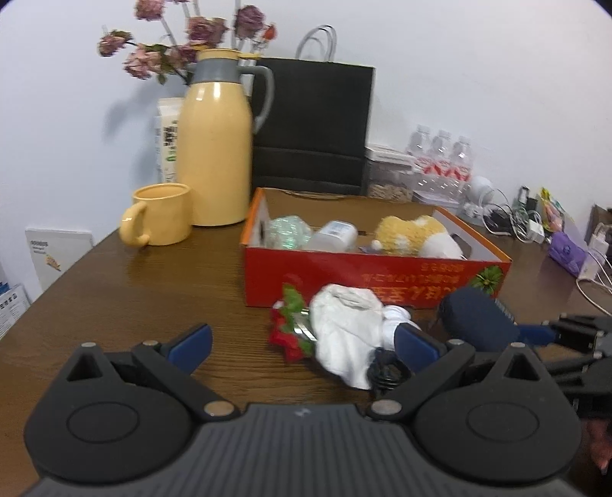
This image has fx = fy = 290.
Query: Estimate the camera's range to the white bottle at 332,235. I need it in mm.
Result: 315 mm.
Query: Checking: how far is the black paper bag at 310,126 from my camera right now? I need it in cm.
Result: 55.6 cm.
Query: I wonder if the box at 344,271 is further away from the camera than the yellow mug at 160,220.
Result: No.
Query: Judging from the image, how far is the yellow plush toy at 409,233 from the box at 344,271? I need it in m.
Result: 0.137 m.
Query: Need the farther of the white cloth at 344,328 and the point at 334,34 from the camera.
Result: The point at 334,34.
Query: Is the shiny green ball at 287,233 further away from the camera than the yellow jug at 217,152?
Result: No.
